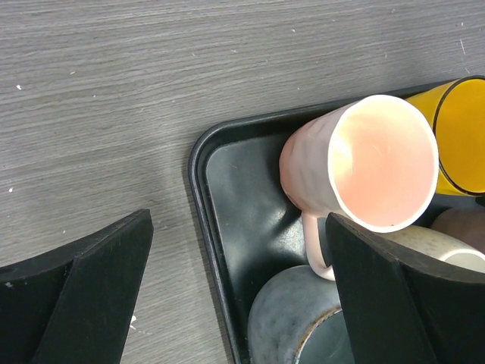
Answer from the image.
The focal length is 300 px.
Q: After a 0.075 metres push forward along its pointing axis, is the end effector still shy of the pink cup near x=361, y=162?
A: Yes
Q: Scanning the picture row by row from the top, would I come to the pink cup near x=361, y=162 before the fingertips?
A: Yes
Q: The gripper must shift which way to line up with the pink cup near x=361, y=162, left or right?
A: Right
